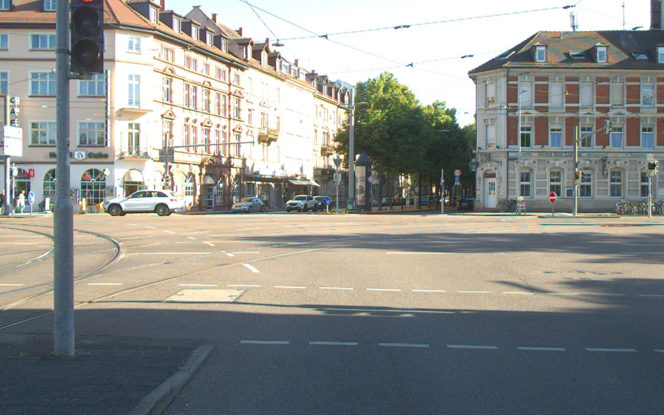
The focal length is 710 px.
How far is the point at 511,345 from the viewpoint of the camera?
7.11 metres

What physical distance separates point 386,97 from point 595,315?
59.7m

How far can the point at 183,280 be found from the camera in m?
11.3

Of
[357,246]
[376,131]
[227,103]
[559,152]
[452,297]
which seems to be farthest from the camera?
[227,103]

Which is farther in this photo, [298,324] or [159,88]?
[159,88]

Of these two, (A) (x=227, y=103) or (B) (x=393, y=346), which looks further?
(A) (x=227, y=103)

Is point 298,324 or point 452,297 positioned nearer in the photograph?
point 298,324

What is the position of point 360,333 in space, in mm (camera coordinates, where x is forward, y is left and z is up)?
(7536, -305, -1268)

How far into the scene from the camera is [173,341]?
7.00 metres

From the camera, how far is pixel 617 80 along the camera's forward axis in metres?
57.1

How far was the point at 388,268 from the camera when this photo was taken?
1347 centimetres

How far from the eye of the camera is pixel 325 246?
17849 mm

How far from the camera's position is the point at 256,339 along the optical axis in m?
7.14

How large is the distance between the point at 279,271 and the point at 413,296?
347cm

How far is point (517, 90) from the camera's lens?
57.2m

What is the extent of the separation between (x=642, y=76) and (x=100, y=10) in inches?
2303

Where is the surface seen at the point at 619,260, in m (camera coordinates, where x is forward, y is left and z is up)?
(15.46, -6.33, -1.11)

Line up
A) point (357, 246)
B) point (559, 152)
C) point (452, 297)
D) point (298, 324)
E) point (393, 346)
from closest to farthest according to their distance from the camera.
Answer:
point (393, 346)
point (298, 324)
point (452, 297)
point (357, 246)
point (559, 152)

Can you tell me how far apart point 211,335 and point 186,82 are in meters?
60.1

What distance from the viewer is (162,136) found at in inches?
2399

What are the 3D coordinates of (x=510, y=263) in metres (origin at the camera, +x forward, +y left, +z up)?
(14.48, -3.64, -1.10)

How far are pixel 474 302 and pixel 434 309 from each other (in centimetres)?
87

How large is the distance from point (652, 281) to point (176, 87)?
55739mm
